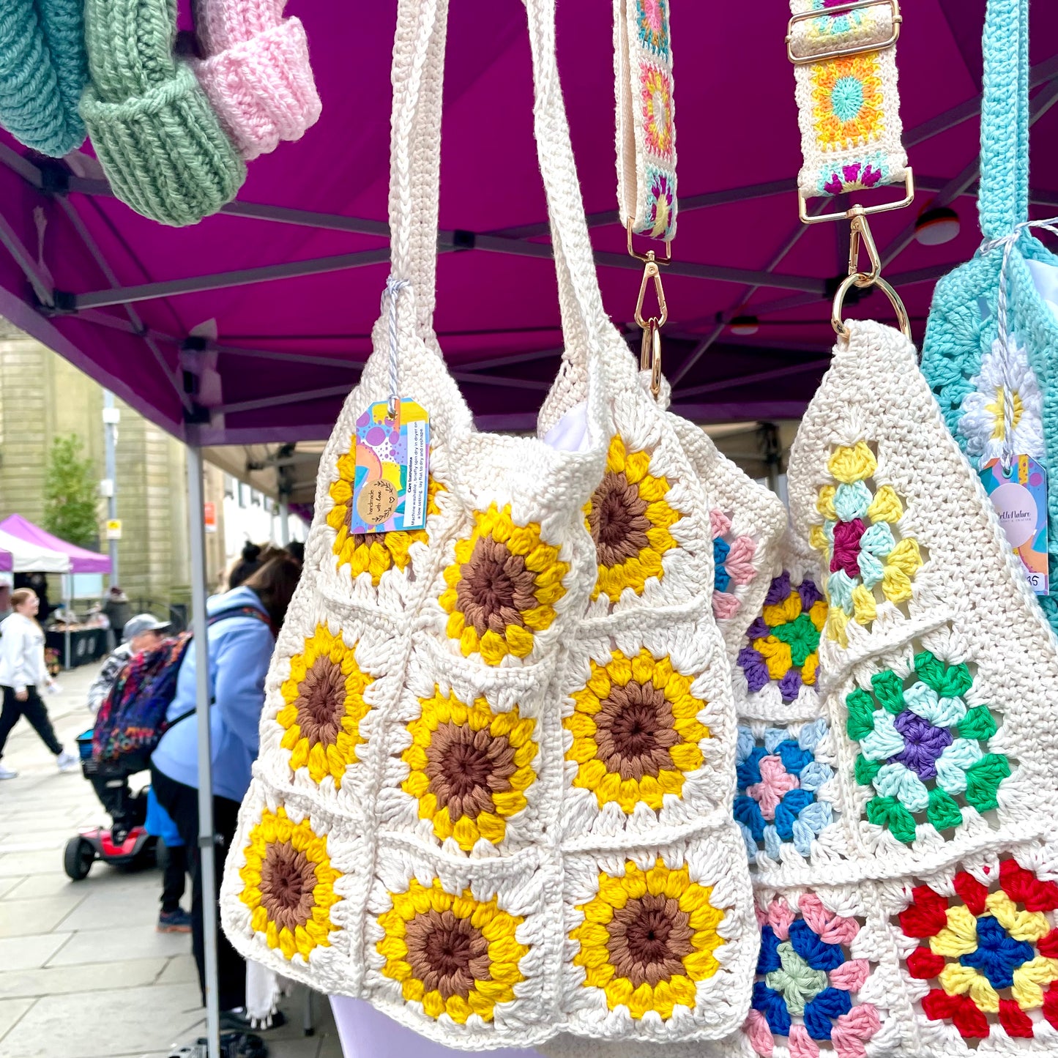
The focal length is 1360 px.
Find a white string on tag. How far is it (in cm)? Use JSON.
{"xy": [392, 343], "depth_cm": 90.0}
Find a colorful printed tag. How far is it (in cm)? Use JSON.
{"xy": [1022, 513], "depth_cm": 88.0}
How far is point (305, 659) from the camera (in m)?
0.915
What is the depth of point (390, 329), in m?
0.901
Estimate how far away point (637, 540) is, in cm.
88.6
